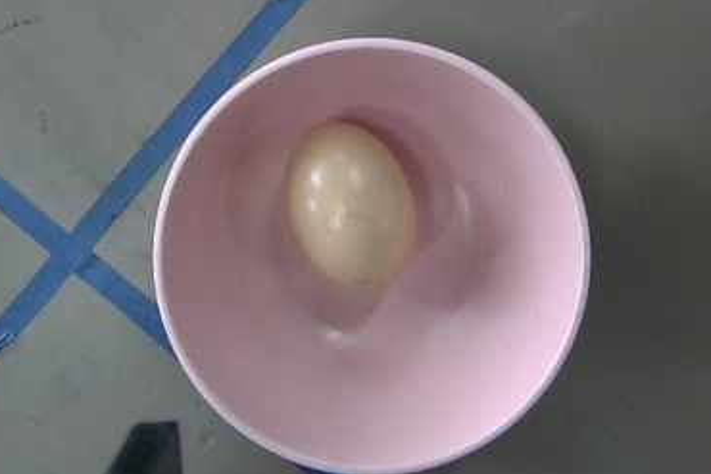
Does the ray from the fingers go within 0.5 inches of the egg? True or false?
false
how far do the fingers have to go forward to get to the egg
[inches] Leave out the unit.
5.6
